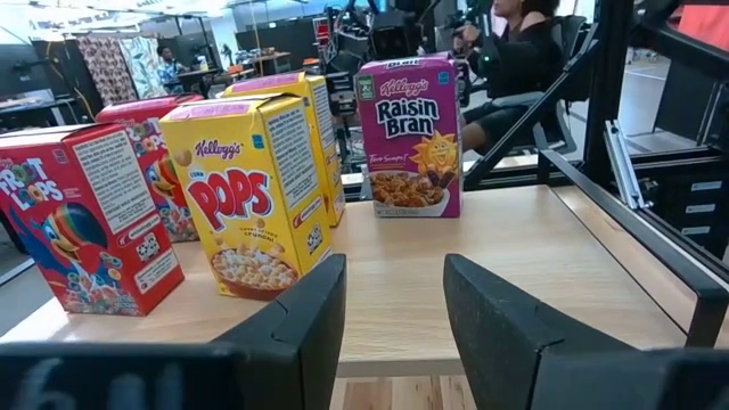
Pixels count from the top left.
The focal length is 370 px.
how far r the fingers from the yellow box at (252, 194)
12cm
